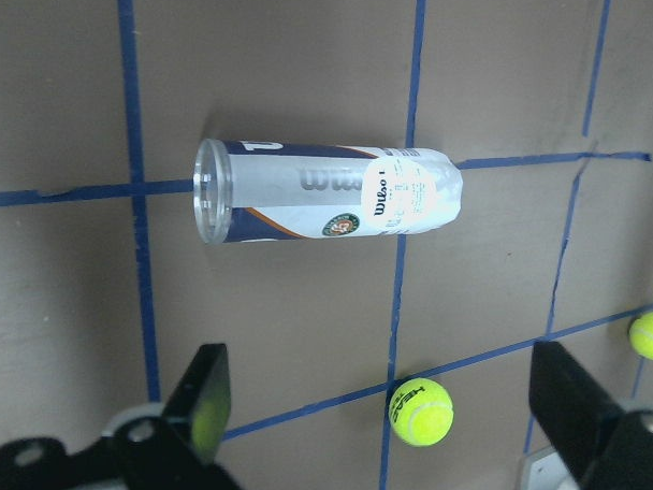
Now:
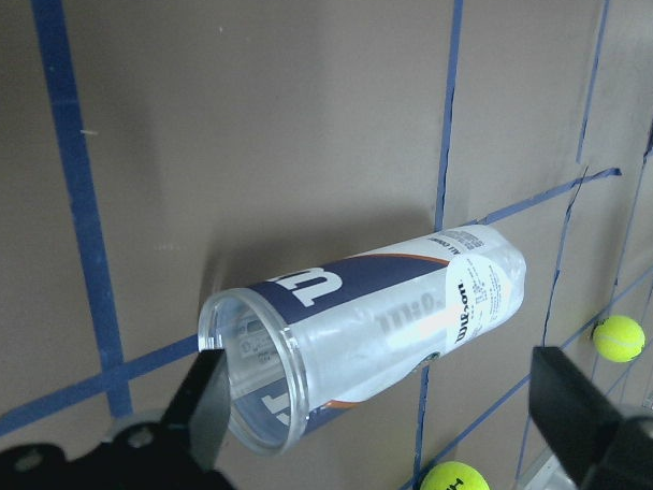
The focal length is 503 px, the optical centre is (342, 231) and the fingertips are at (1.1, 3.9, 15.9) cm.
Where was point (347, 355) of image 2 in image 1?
[265, 182]
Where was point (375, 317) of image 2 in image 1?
[296, 169]
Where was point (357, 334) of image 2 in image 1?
[278, 173]
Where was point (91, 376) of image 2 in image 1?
[123, 184]
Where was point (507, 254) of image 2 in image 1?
[443, 168]
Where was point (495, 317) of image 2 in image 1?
[419, 210]
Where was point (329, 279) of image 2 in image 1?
[273, 144]
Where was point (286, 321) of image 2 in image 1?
[228, 152]
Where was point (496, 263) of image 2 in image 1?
[425, 169]
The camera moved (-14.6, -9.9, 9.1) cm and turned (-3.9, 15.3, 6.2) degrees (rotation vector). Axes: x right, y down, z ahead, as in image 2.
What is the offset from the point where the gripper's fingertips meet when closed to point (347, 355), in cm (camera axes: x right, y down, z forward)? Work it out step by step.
In image 1: (265, 182)
Lens distortion: small
Without the rotation = (265, 182) rotated by (3.9, -15.3, -6.2) degrees = (109, 159)
Shift in x = 109 − 347 = -238 px
Pixels from centre = 109 − 342 = -233 px
Depth = (focal length × move right − pixels from centre × move ahead) ÷ shift = (503 × (-14.6) − (-233) × 9.1) ÷ (-238) = (-7343.8 − (-2120.3)) ÷ (-238) = -5223.5 ÷ (-238) = 21.9 cm
Right of the camera = (x − centre x) × depth ÷ focal length = (347 − 342) × 21.9 ÷ 503 = 0.2 cm
Down from the camera = (y − centre y) × depth ÷ focal length = (355 − 231) × 21.9 ÷ 503 = 5.4 cm
From the fingertips = (right, down, depth) − fingertips = (0.2, 5.4, 21.9) − (1.1, 3.9, 15.9) = (-0.9, 1.5, 6.0) cm
Would the fingertips close on that exact spot? no
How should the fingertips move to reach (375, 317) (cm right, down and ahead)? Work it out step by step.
In image 1: (296, 169)
Lens distortion: small
Without the rotation = (296, 169) rotated by (3.9, -15.3, -6.2) degrees = (143, 142)
Shift in x = 143 − 375 = -232 px
Pixels from centre = 143 − 342 = -199 px
Depth = (focal length × move right − pixels from centre × move ahead) ÷ shift = (503 × (-14.6) − (-199) × 9.1) ÷ (-232) = (-7343.8 − (-1810.9)) ÷ (-232) = -5532.9 ÷ (-232) = 23.8 cm
Right of the camera = (x − centre x) × depth ÷ focal length = (375 − 342) × 23.8 ÷ 503 = 1.6 cm
Down from the camera = (y − centre y) × depth ÷ focal length = (317 − 231) × 23.8 ÷ 503 = 4.1 cm
From the fingertips = (right, down, depth) − fingertips = (1.6, 4.1, 23.8) − (1.1, 3.9, 15.9) = (0.5, 0.2, 7.9) cm
Would the fingertips close on that exact spot? no
